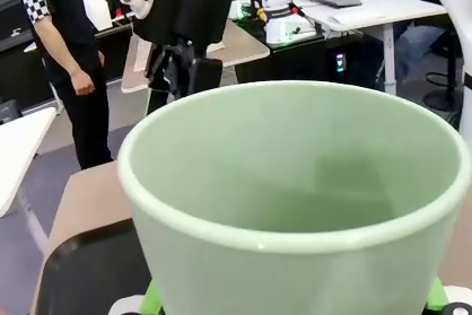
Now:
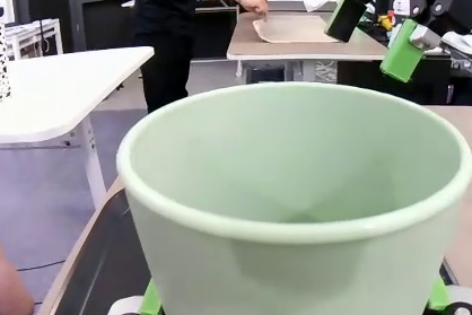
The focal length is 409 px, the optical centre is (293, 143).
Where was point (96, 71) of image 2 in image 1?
[16, 141]
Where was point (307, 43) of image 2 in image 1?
hidden
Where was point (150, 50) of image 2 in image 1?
[53, 110]
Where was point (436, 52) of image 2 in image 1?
[310, 36]
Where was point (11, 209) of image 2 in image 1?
out of view
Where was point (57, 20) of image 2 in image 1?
out of view
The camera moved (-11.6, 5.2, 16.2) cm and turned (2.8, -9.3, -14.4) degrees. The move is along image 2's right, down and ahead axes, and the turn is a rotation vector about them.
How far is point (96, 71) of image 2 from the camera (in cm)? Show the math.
In image 1: (16, 141)
Lens distortion: too large to triangulate
Depth by eye: about 81.7 cm
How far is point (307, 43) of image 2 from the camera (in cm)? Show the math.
In image 1: hidden, so can't triangulate
Depth by eye: about 161.0 cm
